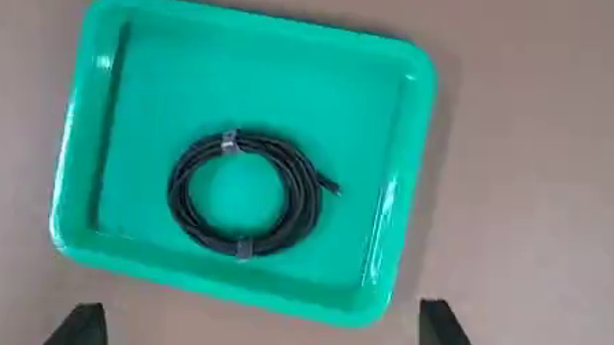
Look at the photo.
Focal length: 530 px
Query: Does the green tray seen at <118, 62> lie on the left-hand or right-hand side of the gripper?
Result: left
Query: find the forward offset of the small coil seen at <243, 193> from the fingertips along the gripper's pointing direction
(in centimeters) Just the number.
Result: 36.0
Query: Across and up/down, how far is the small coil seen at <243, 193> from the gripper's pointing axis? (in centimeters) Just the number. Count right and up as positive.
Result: [-4.5, -6.1]
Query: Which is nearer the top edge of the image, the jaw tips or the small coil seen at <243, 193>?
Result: the small coil seen at <243, 193>
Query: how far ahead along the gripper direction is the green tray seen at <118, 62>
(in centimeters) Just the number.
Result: 38.2
